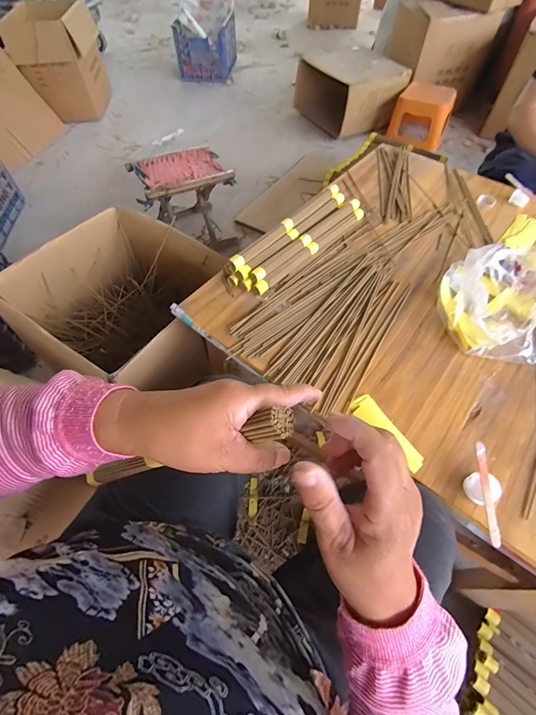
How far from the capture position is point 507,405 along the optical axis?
0.50 m

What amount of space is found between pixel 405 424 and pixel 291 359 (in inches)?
7.74

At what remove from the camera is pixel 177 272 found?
83.6cm

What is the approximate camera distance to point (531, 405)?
502 mm

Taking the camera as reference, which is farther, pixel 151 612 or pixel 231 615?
pixel 231 615

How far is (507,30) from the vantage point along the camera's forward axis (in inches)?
64.21

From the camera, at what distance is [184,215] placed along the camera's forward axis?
4.695 feet

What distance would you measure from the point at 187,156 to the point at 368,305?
99.4cm

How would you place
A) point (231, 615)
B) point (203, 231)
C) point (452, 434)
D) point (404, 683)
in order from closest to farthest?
point (404, 683) → point (231, 615) → point (452, 434) → point (203, 231)

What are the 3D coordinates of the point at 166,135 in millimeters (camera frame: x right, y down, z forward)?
(-521, -1133, 1731)

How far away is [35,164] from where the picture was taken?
5.389ft

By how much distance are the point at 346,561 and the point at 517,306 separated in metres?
0.57

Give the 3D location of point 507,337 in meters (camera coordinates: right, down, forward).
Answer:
(0.371, -0.031, 0.525)

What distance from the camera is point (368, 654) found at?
0.21m

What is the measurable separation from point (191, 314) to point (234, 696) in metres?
0.49

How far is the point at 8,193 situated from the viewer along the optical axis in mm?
1389

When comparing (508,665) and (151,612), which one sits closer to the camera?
(151,612)

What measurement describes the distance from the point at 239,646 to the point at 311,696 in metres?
0.07

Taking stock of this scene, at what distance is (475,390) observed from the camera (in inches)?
20.43

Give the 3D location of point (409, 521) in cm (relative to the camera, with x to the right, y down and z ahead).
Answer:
(7.8, 9.0, 18.6)

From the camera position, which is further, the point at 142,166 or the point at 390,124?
the point at 390,124

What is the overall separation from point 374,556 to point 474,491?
12.54 inches

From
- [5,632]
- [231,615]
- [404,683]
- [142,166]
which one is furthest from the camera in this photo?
[142,166]
